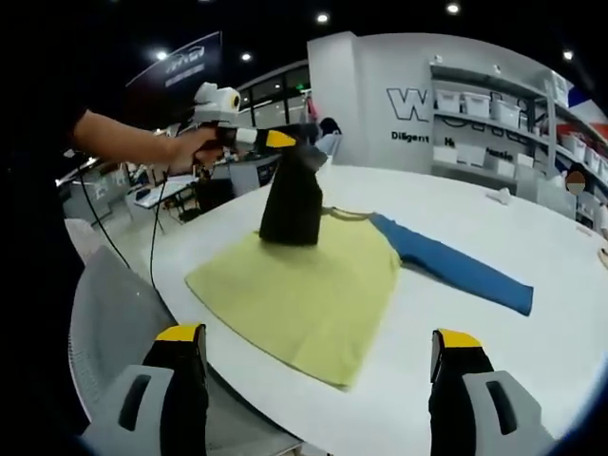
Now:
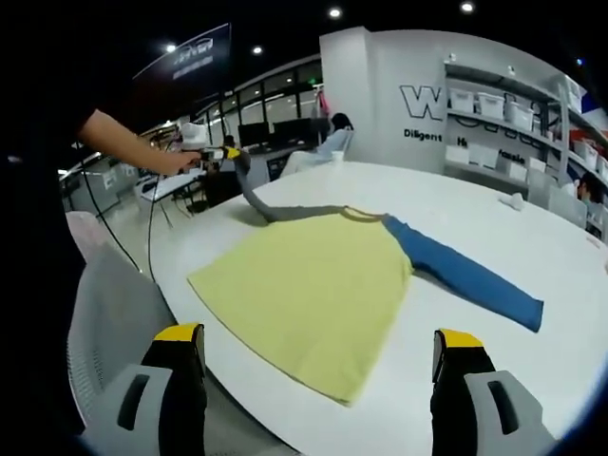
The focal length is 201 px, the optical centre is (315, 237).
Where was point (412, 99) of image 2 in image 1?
[399, 101]
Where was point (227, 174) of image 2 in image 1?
[219, 181]
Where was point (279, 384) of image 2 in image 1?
[278, 373]
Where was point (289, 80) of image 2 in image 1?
[277, 86]
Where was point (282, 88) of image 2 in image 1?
[270, 95]
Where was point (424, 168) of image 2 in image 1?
[412, 169]
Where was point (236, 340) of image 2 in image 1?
[234, 334]
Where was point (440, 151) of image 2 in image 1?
[427, 152]
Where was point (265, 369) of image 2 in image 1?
[264, 359]
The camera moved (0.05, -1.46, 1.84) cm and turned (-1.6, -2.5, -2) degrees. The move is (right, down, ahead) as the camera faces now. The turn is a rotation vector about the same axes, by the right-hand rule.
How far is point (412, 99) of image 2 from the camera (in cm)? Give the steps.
Same point in image 1: (399, 101)
Lens distortion: too large to triangulate
Depth by eye: about 189.8 cm
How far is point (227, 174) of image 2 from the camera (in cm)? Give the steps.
Same point in image 1: (219, 181)
Lens distortion: too large to triangulate
Depth by eye: about 249.3 cm
